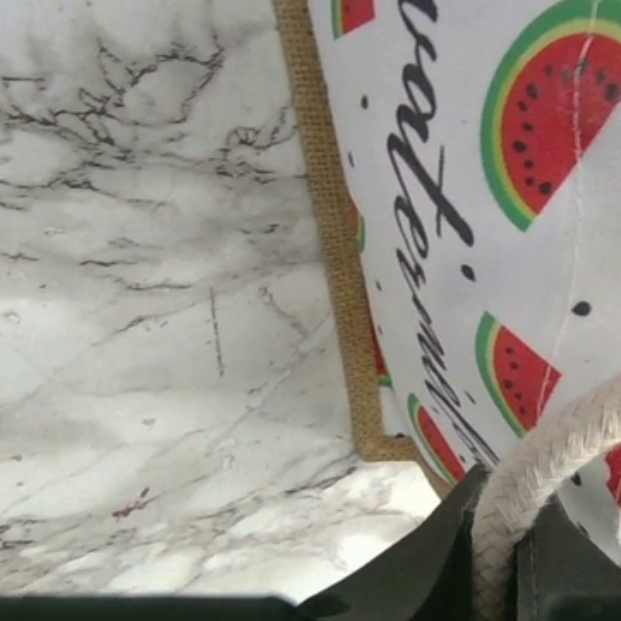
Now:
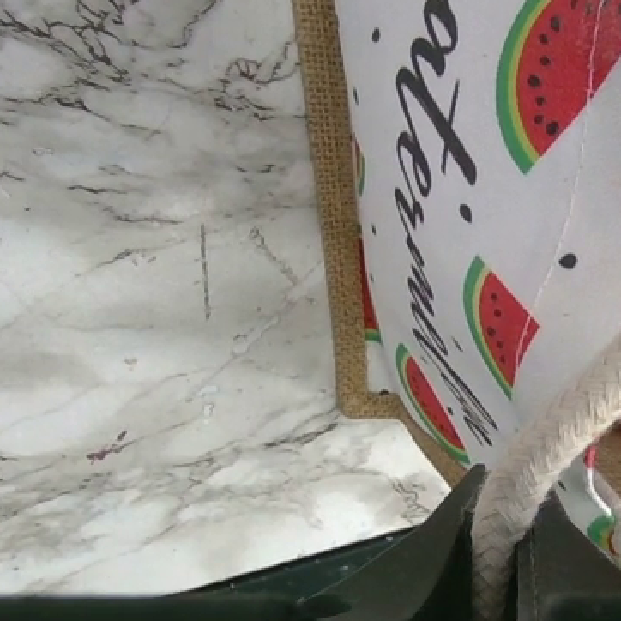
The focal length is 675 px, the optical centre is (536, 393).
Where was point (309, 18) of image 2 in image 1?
[304, 82]
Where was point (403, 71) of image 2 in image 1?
[392, 136]
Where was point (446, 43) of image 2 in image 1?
[427, 110]
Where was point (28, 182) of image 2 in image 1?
[42, 262]
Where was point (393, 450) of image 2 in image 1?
[414, 489]
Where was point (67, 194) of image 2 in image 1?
[80, 270]
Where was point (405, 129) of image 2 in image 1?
[400, 193]
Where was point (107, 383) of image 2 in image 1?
[128, 444]
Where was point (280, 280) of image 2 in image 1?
[290, 334]
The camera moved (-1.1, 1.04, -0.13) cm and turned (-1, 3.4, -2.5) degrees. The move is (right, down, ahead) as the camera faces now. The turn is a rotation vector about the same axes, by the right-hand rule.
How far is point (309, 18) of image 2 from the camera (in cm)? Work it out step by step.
In image 1: (304, 82)
Lens distortion: small
Corrected for the turn = (304, 82) rotated by (1, -3.4, 2.5) degrees = (271, 49)
Disparity in x = 271 − 309 = -38 px
Pixels from centre = 271 − 536 = -265 px
Depth = (focal length × move right − pixels from centre × move ahead) / disparity = (675 × (-1.1) − (-265) × (-0.13)) / (-38) = (-742.5 − 34.45) / (-38) = -776.95 / (-38) = 20.4 cm
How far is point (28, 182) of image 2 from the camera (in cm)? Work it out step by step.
In image 1: (42, 262)
Lens distortion: too large to triangulate
Estimated depth ≈ 17.6 cm
